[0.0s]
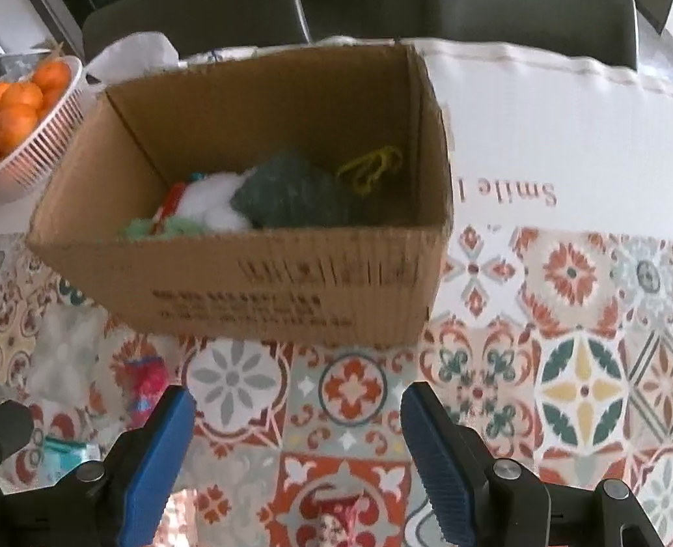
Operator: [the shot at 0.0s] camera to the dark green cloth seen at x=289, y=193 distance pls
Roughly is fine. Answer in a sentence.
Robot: Its depth is about 28 cm.
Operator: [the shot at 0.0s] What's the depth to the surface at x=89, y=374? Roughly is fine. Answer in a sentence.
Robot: The surface at x=89, y=374 sits about 31 cm away.
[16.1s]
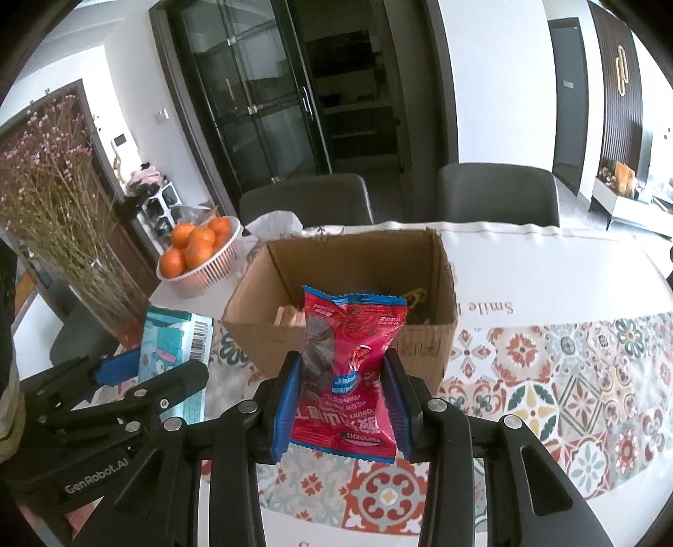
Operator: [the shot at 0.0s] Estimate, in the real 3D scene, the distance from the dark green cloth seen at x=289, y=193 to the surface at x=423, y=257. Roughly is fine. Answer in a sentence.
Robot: It's about 14 cm.
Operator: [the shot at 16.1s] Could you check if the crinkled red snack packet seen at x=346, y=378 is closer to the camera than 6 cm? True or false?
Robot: False
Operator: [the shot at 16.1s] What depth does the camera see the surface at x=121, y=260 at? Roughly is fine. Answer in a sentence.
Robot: It's roughly 147 cm from the lens.
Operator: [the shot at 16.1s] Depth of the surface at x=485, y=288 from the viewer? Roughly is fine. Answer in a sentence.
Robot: I'd say 41 cm.
